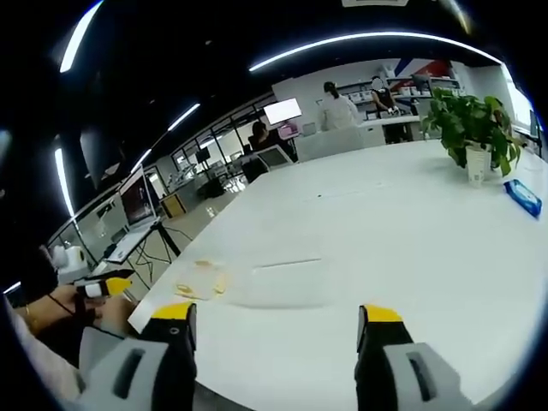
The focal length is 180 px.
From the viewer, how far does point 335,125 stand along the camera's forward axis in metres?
1.968

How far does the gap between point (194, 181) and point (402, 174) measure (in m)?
4.855

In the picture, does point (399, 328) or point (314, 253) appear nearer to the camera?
point (399, 328)

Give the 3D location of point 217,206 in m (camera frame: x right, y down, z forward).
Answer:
(-1.205, -0.260, 3.598)

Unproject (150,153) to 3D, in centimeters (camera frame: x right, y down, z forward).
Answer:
(-379.9, -199.8, 425.8)

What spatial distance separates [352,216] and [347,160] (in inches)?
22.26

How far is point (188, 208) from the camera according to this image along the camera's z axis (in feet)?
13.936

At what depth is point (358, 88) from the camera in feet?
10.316

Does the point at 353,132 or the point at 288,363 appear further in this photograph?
the point at 353,132

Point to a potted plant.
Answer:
(471, 128)

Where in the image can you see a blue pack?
(525, 197)

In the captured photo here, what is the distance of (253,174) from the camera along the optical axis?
4.276m

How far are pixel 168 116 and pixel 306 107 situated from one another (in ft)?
11.355

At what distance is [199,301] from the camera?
355mm

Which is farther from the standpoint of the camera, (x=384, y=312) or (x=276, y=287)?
(x=276, y=287)

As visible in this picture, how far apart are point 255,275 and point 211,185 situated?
4484 millimetres

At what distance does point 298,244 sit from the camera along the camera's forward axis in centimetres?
41.5

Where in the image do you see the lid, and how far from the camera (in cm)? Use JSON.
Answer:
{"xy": [199, 281], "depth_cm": 42.3}

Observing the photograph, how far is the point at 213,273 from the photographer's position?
0.434m

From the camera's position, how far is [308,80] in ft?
11.433
